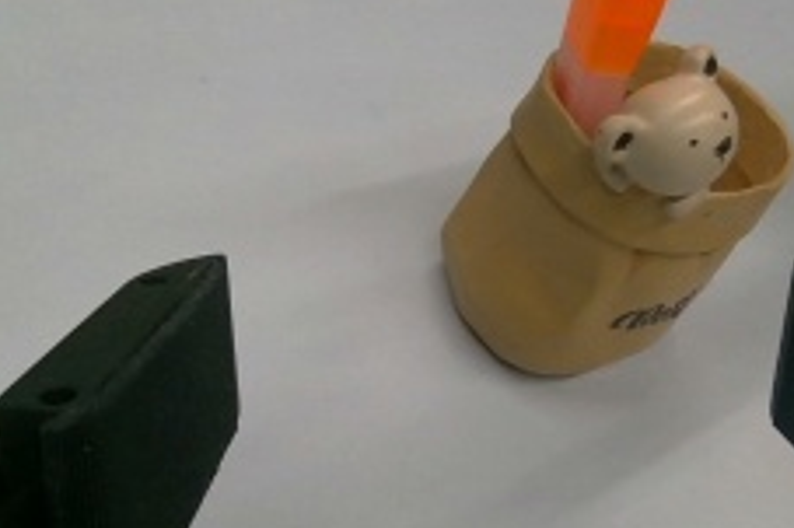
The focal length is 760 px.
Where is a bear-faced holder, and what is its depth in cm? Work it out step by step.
Position in the image: (578, 260)
Endpoints: (505, 137), (707, 282)
Size in the image = sqrt((707 - 505)**2 + (282 - 137)**2) = 249 px
True size ~ 7.0 cm
Distance = focal length * true size / size in the image = 760 * 7.0 / 249 = 21.4 cm
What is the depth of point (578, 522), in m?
0.21
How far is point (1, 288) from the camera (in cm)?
20.4
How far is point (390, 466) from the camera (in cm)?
20.2
